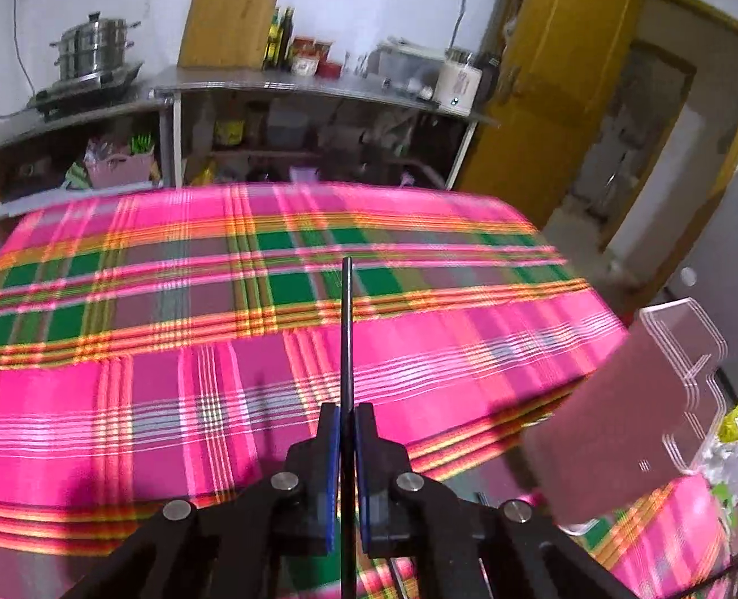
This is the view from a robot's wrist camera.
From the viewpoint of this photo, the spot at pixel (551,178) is 1653 mm away.
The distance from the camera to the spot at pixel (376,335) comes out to 272 mm.
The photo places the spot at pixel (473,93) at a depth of 1047 mm.
